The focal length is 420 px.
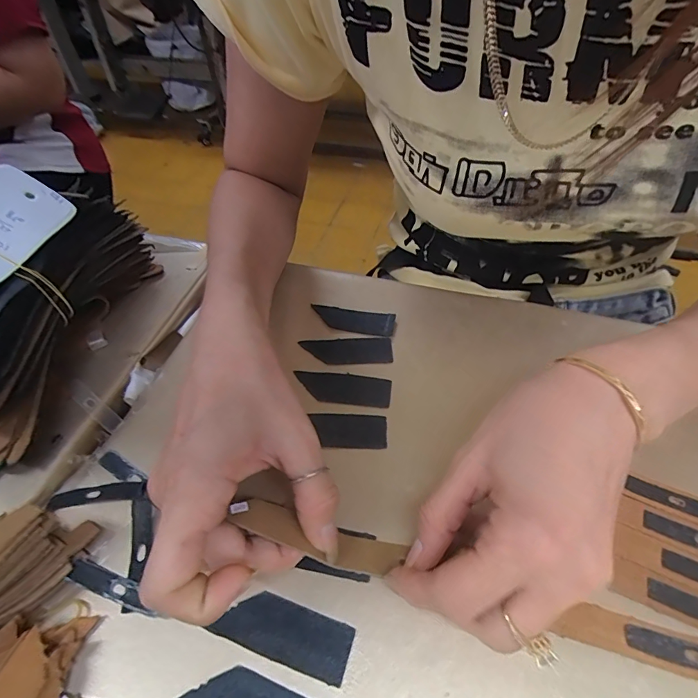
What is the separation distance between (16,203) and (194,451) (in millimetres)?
227

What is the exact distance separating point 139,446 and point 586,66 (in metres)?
0.301

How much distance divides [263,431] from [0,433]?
0.165 metres

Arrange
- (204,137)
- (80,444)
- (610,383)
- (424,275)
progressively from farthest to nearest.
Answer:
(204,137)
(424,275)
(80,444)
(610,383)

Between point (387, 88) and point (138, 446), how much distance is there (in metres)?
0.248

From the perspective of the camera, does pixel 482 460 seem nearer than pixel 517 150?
Yes

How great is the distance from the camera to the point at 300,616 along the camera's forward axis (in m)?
0.194

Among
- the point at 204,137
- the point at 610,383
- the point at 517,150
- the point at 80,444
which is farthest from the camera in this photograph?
the point at 204,137

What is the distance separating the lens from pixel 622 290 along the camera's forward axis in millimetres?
362

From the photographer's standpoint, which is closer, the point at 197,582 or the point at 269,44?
the point at 197,582

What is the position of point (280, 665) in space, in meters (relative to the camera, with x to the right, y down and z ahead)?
(-0.030, 0.137, 0.183)

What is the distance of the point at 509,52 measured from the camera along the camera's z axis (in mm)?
188

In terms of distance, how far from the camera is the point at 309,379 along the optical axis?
0.941ft

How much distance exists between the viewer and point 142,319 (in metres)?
0.327

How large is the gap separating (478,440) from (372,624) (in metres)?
0.097

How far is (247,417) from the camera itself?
184 mm

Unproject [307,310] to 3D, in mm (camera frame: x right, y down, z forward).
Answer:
(-33, -30, 333)

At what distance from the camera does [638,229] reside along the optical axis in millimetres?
241

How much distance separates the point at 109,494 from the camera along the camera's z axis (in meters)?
0.236

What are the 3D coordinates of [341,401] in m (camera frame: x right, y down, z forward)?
(-0.005, 0.034, 0.275)

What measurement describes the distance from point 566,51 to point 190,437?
23.0cm

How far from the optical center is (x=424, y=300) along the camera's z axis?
337 mm

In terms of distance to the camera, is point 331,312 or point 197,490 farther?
point 331,312
